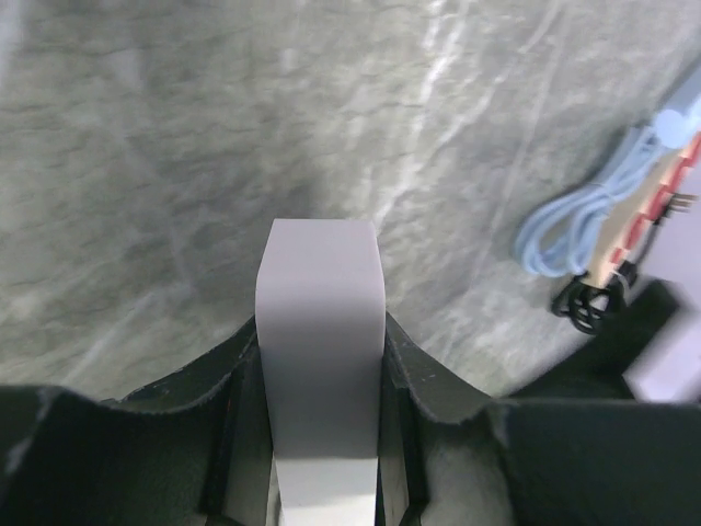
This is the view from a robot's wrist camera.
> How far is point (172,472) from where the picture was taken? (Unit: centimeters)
5.6 cm.
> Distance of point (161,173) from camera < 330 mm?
Yep.
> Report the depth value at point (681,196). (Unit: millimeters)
504 mm.
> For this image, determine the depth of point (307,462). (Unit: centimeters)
12.5 cm.
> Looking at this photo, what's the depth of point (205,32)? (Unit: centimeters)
13.0 cm.
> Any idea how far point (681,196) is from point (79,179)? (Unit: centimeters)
61.1 cm.
